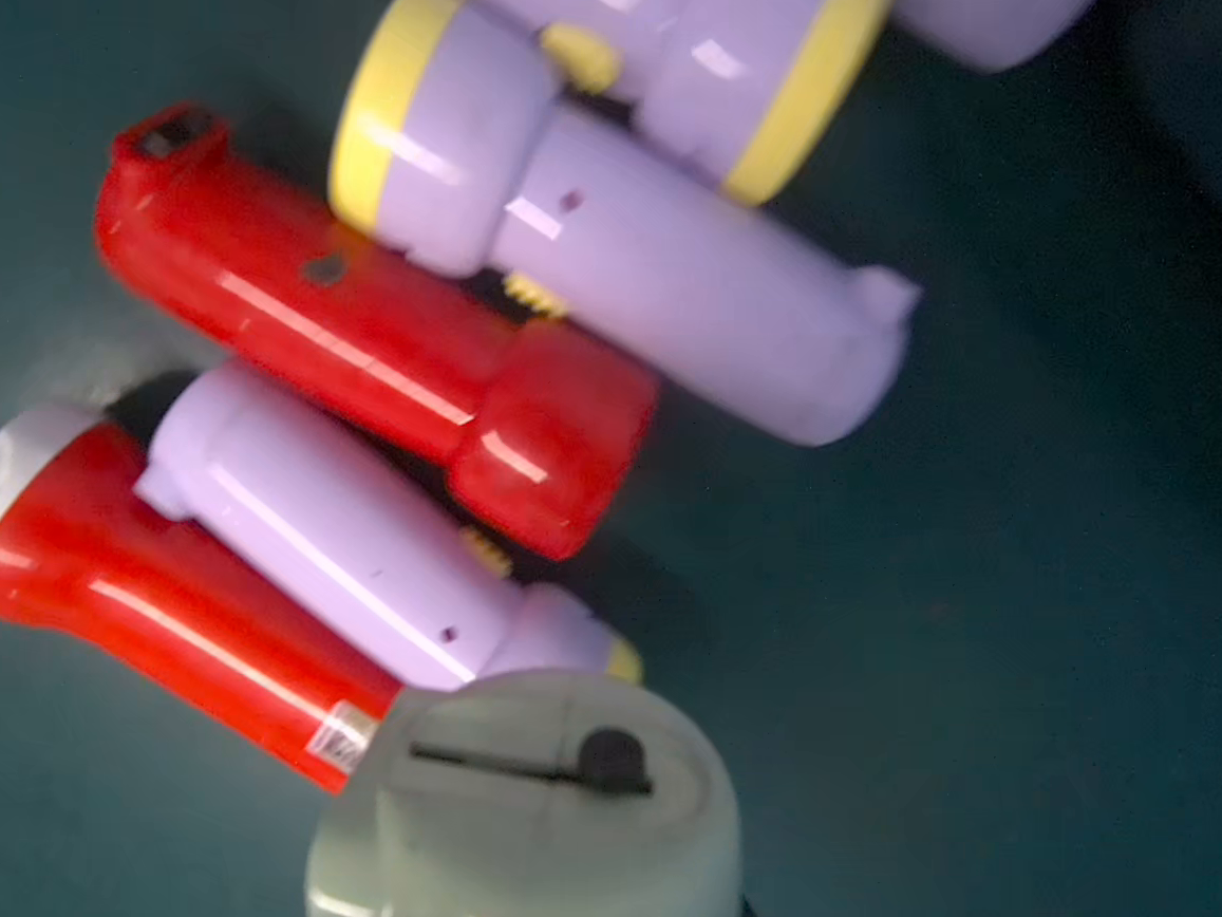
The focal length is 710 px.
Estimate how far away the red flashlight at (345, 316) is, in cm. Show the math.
Actual span ≈ 12.0 cm
Edge pixels: (107, 176), (622, 479)
Span in pixels = √((622 - 107)² + (479 - 176)²) = 598 px
Distance = focal length × actual span / span in pixels = 710 × 12.0 / 598 = 14.2 cm
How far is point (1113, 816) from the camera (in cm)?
21.5
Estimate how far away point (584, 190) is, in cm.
14.2
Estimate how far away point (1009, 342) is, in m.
0.18
